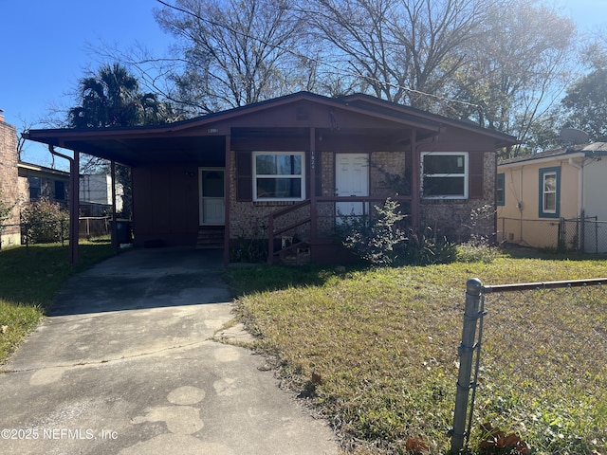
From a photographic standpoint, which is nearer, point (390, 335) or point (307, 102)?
point (390, 335)

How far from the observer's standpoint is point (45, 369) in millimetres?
4113

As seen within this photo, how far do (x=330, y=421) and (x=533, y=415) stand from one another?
1404 mm

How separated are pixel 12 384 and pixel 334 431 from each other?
2.95m

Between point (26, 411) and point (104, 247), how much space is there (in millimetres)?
11590

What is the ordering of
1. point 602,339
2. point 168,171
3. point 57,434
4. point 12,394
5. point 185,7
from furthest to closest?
point 185,7 → point 168,171 → point 602,339 → point 12,394 → point 57,434

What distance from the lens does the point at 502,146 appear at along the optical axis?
12.3 metres

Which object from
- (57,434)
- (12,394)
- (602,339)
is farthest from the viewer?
(602,339)

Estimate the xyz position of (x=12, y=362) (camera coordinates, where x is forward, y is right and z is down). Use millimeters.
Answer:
(4277, -2967, 1379)

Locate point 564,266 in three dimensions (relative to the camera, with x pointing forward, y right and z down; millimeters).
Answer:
(8773, 5470, 824)

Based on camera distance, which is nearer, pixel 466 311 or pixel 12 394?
pixel 466 311

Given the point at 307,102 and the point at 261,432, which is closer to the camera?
the point at 261,432

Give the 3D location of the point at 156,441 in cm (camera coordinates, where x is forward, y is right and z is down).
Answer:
(283, -99, 145)

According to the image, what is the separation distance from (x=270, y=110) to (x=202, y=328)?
218 inches

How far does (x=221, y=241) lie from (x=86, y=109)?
9552mm

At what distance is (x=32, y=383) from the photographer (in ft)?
12.5

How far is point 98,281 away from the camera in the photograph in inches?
325

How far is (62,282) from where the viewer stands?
26.2 feet

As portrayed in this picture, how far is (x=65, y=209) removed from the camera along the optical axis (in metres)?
19.6

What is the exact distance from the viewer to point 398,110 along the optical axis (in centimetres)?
1077

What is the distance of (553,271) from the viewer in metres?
8.09

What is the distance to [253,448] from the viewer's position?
276cm

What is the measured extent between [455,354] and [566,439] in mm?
1506
